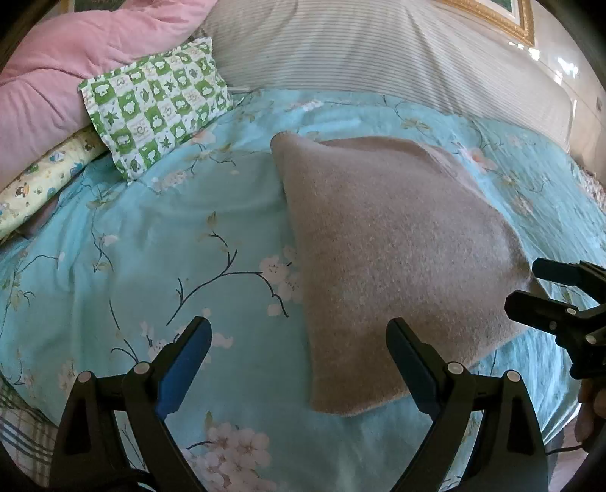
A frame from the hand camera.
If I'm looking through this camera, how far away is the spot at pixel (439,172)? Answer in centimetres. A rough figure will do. 20 centimetres
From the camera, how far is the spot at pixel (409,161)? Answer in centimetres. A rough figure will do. 21 centimetres
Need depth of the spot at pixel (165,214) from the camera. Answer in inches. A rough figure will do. 10 inches
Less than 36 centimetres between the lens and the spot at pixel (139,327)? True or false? true
